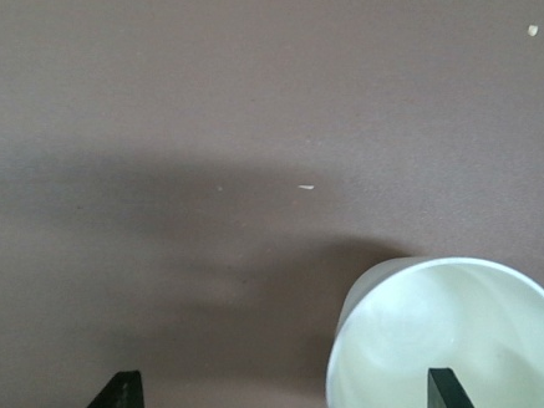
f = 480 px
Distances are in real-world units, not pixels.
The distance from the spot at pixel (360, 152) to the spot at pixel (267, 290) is 7.5 cm.
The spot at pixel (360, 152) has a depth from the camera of 21.4 cm.
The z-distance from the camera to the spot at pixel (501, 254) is 20.9 cm.
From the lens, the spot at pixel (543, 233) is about 20.8 cm away.
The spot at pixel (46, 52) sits 22.5 cm from the camera.
